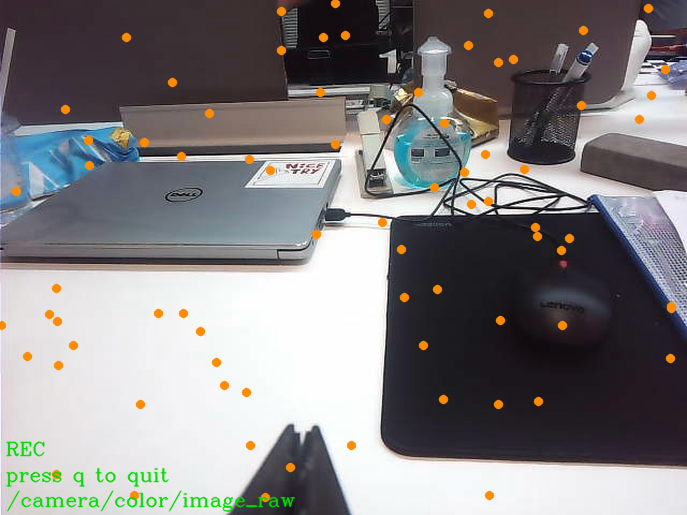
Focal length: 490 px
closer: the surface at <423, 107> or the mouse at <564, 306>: The mouse at <564, 306>.
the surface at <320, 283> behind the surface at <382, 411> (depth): 12.2 cm.
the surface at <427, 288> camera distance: 38.5 cm.
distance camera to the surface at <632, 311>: 34.2 cm.
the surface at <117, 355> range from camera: 34.4 cm.
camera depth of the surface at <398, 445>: 26.2 cm.
